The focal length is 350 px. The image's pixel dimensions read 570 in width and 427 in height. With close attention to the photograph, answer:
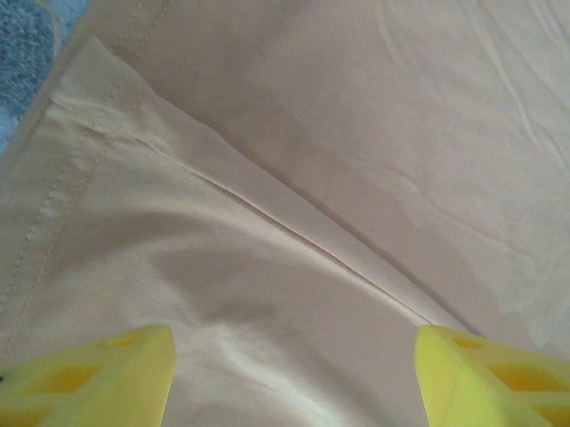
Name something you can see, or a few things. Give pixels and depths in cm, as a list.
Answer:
- shirt [295, 178]: 13.9 cm

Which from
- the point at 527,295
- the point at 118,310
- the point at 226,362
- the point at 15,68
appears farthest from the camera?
the point at 527,295

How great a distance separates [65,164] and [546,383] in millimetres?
136

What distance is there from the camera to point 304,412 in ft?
0.538

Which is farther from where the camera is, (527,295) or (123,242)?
(527,295)

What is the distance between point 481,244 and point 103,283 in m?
0.180

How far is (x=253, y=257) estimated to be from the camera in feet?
0.457

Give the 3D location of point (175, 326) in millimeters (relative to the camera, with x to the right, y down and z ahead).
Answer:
(-43, 43, 133)

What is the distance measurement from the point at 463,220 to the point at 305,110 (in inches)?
4.02

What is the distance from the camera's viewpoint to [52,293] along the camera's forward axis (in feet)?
0.379

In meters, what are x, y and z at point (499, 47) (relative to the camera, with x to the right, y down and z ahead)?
(0.099, -0.079, 0.163)

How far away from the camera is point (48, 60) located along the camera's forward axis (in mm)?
102

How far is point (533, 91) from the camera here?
0.177 metres

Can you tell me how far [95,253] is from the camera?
0.387 feet

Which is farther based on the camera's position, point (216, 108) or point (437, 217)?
point (437, 217)

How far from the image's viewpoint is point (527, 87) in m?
0.175

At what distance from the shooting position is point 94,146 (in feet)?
0.366

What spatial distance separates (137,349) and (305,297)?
0.086 metres
